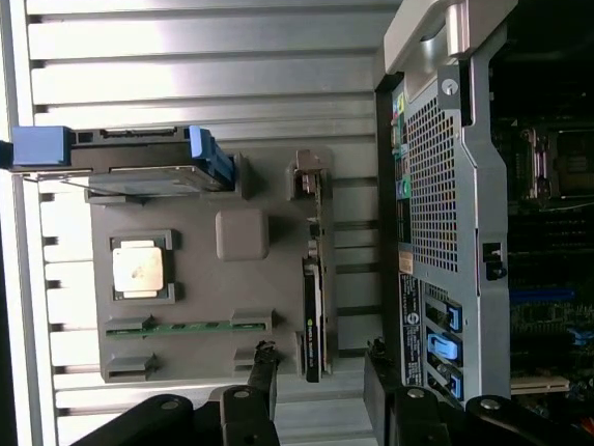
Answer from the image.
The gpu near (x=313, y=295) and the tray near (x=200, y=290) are 0.123 m apart.
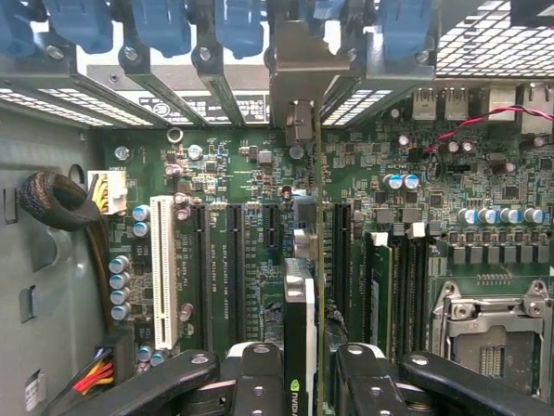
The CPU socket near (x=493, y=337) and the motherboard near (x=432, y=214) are 0.086 m apart.
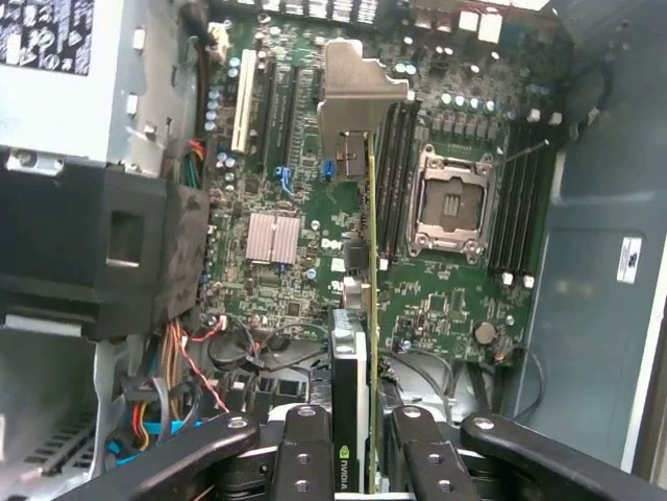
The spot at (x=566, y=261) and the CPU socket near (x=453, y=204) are 0.106 m apart.
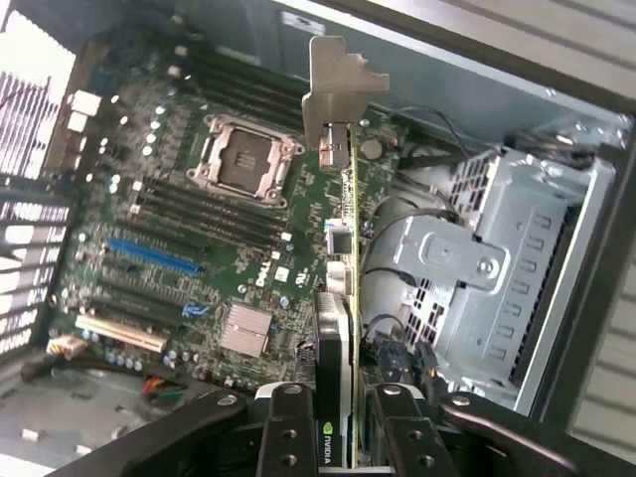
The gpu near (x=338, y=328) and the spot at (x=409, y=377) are 0.198 m apart.
